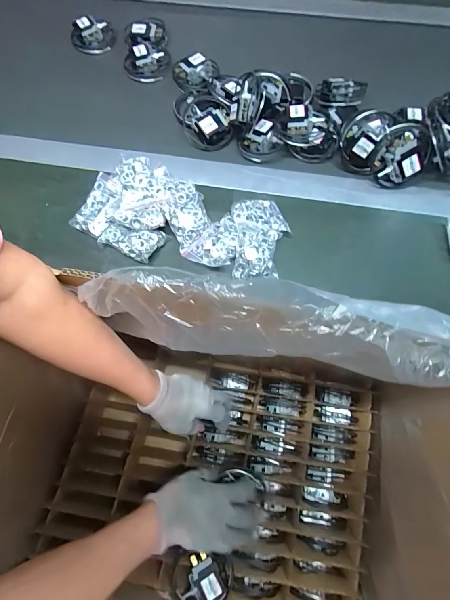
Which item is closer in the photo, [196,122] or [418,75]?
[196,122]

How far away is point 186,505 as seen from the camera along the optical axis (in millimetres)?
369

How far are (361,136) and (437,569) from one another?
1.683 feet

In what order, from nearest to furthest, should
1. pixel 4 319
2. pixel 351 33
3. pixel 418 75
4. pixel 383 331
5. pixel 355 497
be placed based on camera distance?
pixel 383 331 → pixel 4 319 → pixel 355 497 → pixel 351 33 → pixel 418 75

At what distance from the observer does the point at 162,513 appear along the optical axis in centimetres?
35.9

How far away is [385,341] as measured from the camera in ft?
0.76

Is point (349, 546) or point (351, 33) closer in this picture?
point (349, 546)

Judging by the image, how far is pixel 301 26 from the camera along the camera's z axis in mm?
652

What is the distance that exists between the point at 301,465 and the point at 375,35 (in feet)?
2.86

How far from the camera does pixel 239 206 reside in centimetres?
43.2

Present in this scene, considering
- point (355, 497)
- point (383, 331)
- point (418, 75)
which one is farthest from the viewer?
point (418, 75)

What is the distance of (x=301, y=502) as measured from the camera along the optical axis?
1.566ft

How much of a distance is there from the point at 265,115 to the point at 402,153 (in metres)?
0.22

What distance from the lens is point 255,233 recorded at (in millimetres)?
415

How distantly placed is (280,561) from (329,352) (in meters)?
0.40

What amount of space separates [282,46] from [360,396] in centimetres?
78.4

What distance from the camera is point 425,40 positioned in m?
0.67

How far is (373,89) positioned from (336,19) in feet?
0.83

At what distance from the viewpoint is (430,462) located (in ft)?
1.08

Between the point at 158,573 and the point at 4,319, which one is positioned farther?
the point at 158,573

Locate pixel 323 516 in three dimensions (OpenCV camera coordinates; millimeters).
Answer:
(153, 335, 476)

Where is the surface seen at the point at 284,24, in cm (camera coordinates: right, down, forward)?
(12.7, -58.5, 65.2)

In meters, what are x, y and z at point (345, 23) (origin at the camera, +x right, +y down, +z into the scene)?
(0.248, -0.569, 0.632)
